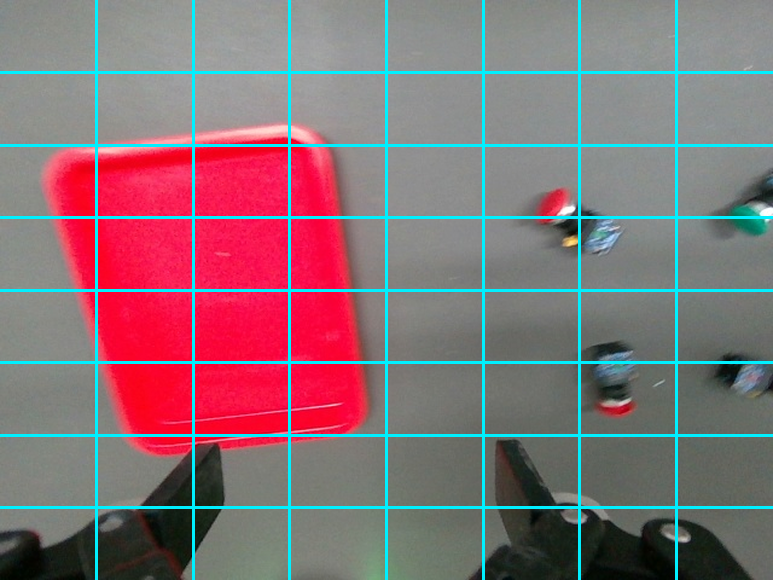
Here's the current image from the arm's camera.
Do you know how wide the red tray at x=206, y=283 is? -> 0.273 meters.
